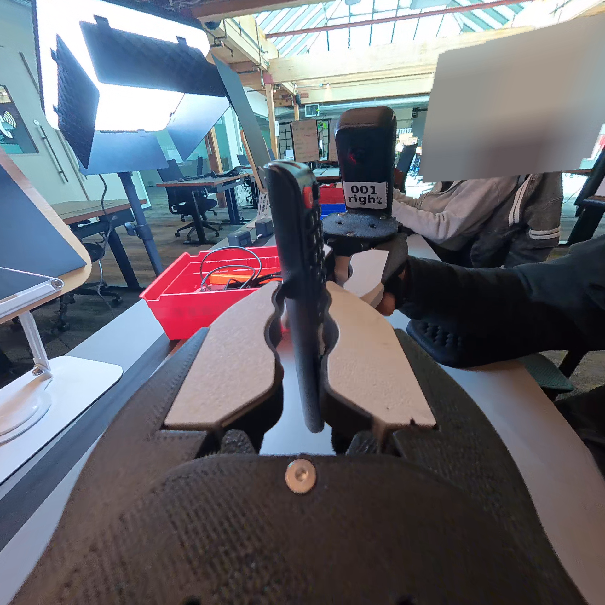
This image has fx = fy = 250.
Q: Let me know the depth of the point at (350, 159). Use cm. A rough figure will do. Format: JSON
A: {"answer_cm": 21}
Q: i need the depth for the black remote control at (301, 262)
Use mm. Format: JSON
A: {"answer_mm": 120}
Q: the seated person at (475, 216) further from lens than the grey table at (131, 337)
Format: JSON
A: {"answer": true}
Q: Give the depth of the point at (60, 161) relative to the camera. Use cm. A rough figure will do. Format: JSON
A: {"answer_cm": 411}
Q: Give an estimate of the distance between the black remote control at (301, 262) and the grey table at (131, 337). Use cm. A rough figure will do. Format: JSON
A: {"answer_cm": 51}
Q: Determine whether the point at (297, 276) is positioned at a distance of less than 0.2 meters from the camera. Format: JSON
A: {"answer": true}
